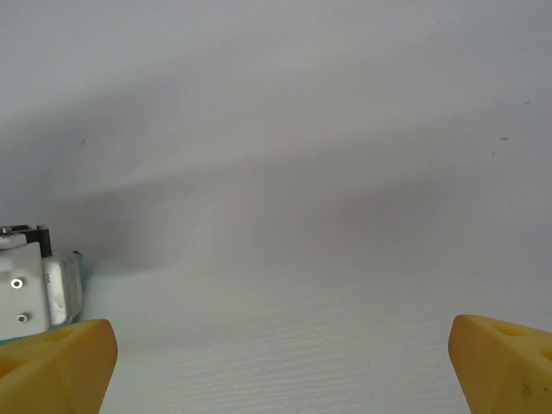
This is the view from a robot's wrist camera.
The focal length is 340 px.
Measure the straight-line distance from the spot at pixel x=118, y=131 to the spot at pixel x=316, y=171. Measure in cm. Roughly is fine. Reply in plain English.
Somewhere around 20 cm.
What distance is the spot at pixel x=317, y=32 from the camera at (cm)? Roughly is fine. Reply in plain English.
Its depth is about 30 cm.
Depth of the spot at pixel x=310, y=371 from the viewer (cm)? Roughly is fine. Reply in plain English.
Its depth is about 21 cm.
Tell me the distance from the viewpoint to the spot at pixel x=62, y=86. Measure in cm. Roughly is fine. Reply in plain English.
I'd estimate 36 cm.
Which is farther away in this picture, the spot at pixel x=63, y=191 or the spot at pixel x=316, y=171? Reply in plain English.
It's the spot at pixel x=63, y=191.
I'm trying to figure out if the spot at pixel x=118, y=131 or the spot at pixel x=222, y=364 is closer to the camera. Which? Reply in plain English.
The spot at pixel x=222, y=364 is closer.
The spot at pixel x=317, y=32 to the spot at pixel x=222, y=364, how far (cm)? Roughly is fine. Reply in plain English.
Looks like 28 cm.
